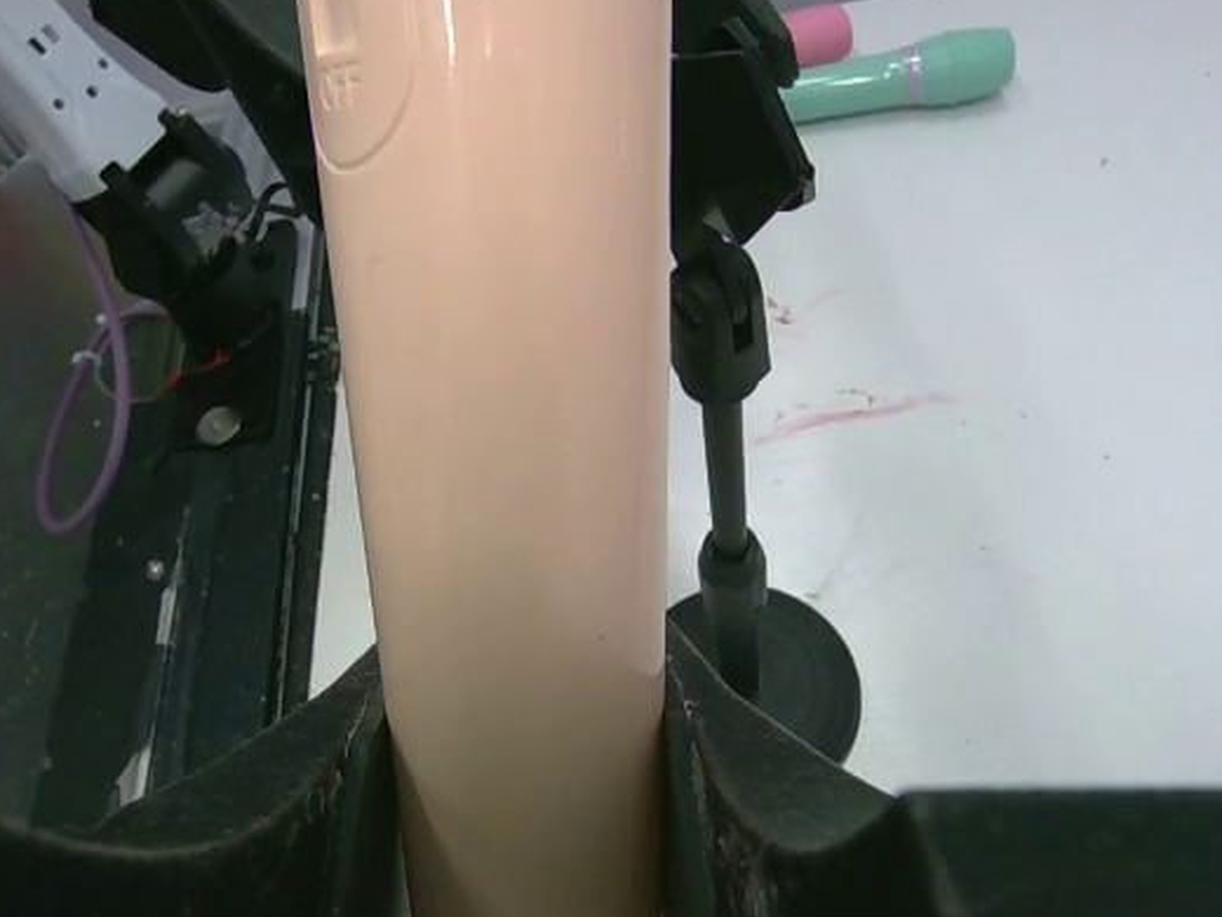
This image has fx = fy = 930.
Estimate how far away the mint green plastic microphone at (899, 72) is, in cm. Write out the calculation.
Actual size ≈ 3.6 cm
Edge pixels: (894, 52), (908, 107)
Apparent size = √((908 − 894)² + (107 − 52)²) = 57 px
Distance from the camera = focal length × actual size ÷ apparent size = 930 × 3.6 ÷ 57 = 58.7 cm
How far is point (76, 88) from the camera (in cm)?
47.2
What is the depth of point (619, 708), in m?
0.097
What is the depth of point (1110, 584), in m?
0.442
